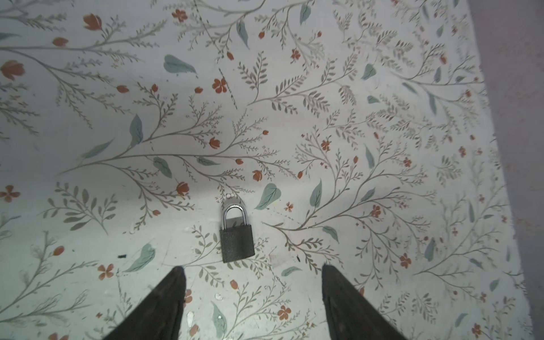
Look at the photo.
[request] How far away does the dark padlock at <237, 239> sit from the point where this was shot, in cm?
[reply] 18.7 cm.
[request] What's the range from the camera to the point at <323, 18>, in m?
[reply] 0.261 m.
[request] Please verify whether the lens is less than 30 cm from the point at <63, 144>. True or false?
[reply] True.
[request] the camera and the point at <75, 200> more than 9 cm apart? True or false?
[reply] True.
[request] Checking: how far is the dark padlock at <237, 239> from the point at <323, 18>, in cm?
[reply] 29.2 cm.
